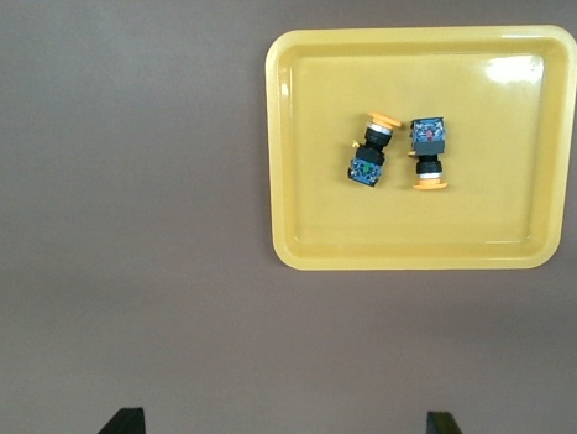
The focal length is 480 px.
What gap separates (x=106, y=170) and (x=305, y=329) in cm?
31.3

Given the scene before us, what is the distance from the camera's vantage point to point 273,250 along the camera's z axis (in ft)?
1.943

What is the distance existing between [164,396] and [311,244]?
0.963 ft

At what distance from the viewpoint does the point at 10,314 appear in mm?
646

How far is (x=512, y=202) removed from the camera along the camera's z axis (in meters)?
0.552

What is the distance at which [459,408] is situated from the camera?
0.604 m

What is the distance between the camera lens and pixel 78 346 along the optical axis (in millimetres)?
645

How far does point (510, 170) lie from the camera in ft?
1.789

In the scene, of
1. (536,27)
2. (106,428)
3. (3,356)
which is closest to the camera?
(106,428)

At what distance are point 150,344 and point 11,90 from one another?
34.8 centimetres

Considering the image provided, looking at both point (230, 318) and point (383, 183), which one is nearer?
point (383, 183)

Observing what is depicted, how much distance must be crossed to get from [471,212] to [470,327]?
0.484 feet

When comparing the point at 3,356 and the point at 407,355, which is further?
the point at 3,356

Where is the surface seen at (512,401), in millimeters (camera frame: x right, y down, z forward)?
(295, 242, 594)

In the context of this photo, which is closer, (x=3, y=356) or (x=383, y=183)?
(x=383, y=183)

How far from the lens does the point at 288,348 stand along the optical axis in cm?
61.4

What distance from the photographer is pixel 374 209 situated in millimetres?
572

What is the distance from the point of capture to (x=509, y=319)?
0.576 meters

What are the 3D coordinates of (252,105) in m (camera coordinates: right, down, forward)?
(-0.040, -0.127, 0.563)

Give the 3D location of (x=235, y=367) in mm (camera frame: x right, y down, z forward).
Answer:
(-70, 200, 627)

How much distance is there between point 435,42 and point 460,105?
0.248 feet

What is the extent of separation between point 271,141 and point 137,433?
0.429 m

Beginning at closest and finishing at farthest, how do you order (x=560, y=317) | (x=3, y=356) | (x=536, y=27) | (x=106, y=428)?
(x=106, y=428), (x=536, y=27), (x=560, y=317), (x=3, y=356)
